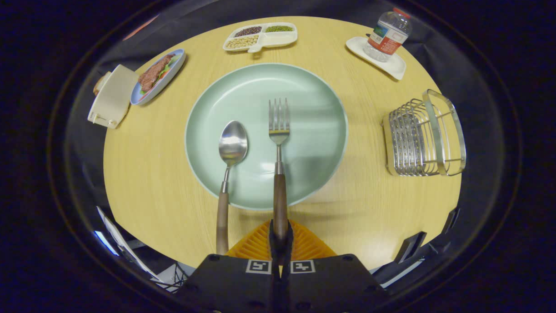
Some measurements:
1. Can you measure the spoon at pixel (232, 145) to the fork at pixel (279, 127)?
Around 0.063 meters.
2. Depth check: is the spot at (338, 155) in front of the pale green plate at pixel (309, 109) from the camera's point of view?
Yes.
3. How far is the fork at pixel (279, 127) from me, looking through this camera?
Around 0.176 meters.
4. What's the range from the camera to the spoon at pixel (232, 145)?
Around 0.171 meters.
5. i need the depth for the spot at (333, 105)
Around 0.162 meters.
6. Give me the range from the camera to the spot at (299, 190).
Around 0.157 meters.
